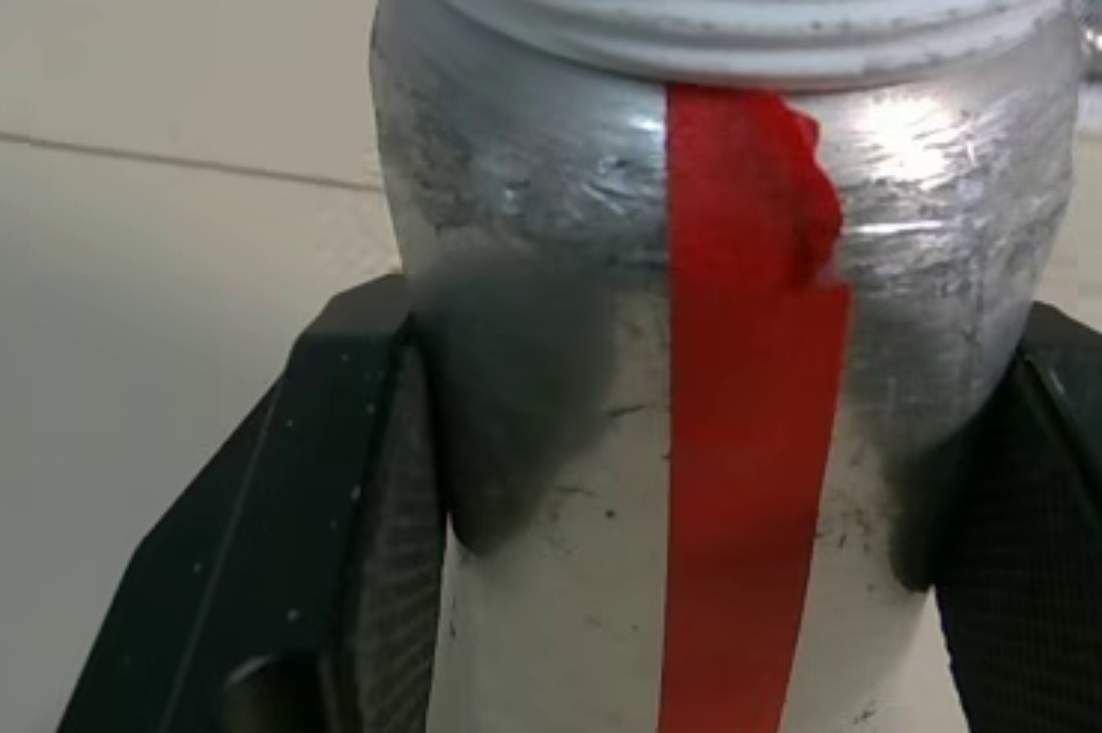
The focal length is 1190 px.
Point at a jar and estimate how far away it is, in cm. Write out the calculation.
Pixel: (698, 433)
Edges: (415, 299), (1015, 334)
Span in pixels = √((1015 - 415)² + (334 - 299)²) = 601 px
True span ≈ 3.7 cm
Distance = focal length · true span / span in pixels = 1190 · 3.7 / 601 = 7.3 cm
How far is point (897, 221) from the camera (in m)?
0.062
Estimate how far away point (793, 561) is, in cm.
7.5
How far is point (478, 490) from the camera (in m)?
0.081
